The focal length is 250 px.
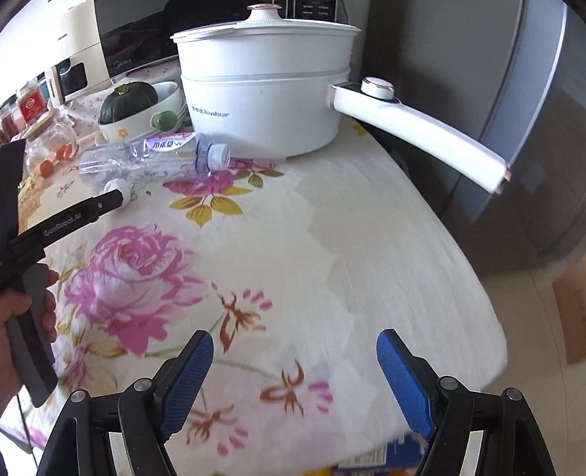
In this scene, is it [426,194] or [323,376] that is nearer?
[323,376]

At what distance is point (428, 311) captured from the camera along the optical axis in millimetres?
187

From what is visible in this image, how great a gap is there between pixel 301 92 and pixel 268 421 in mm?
295

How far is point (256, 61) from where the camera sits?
0.651ft

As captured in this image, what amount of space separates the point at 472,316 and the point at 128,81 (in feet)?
2.28

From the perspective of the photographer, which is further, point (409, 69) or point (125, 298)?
point (409, 69)

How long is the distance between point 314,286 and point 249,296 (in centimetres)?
5.4

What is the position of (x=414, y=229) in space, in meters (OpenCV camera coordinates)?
(0.128, -0.012, 0.246)

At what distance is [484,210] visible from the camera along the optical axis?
295 mm

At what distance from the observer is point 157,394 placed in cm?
6.0

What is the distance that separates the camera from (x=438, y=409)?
0.06m

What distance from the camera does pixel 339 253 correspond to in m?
0.22

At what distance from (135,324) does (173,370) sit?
0.14m

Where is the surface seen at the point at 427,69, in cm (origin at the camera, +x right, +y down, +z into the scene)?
(25.1, -33.2, 35.1)

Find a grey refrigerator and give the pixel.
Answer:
(510, 101)

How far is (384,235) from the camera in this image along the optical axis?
0.24 m

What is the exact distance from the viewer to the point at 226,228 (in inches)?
9.47

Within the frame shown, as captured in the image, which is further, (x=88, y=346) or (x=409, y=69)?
(x=409, y=69)
